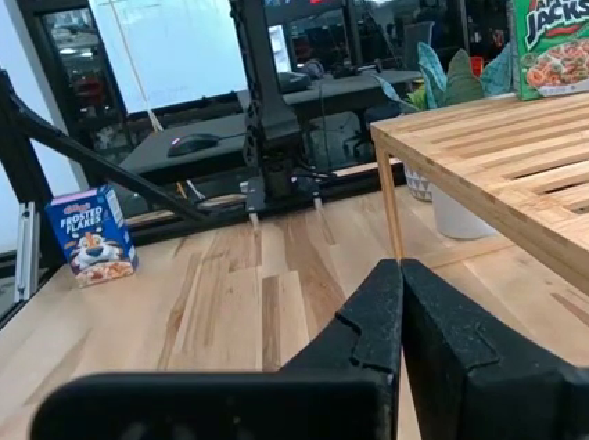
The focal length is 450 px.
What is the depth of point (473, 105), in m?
0.451
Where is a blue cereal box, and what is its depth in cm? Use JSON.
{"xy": [85, 215], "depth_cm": 58.4}
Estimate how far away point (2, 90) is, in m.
0.617
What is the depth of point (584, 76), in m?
0.405
